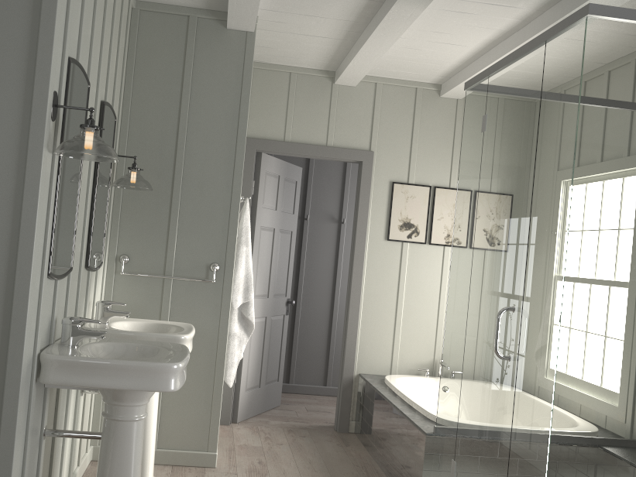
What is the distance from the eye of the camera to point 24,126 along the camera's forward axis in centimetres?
233

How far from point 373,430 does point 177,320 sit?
1.62 m

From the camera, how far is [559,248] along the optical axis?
2.58 m

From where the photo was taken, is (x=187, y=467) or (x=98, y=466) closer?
(x=98, y=466)

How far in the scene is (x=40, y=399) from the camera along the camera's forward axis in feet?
8.73

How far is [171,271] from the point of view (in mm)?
4119

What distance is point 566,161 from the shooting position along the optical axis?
8.49 feet

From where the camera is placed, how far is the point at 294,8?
403 cm

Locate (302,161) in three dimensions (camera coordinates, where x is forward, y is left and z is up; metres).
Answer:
(6.61, 0.15, 0.74)

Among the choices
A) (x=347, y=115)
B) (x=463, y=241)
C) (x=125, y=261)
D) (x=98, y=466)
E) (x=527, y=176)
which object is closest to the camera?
(x=98, y=466)

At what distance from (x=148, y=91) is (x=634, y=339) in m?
2.97

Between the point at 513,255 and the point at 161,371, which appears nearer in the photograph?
the point at 161,371

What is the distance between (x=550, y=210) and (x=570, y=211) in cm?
15

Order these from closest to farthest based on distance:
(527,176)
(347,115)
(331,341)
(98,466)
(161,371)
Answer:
(161,371) → (98,466) → (527,176) → (347,115) → (331,341)

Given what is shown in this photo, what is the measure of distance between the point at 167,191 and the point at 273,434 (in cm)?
205

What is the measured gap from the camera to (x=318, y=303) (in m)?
6.62

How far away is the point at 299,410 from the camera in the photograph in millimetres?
5880

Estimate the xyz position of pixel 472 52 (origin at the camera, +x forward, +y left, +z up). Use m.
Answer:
(4.58, -1.02, 1.23)

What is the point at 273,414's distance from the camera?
5.65 meters

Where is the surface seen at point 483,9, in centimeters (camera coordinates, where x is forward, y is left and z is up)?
(381, -91, 126)

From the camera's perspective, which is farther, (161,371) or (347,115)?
(347,115)

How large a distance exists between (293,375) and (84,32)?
4373 millimetres

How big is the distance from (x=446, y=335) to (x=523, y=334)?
2.92 feet
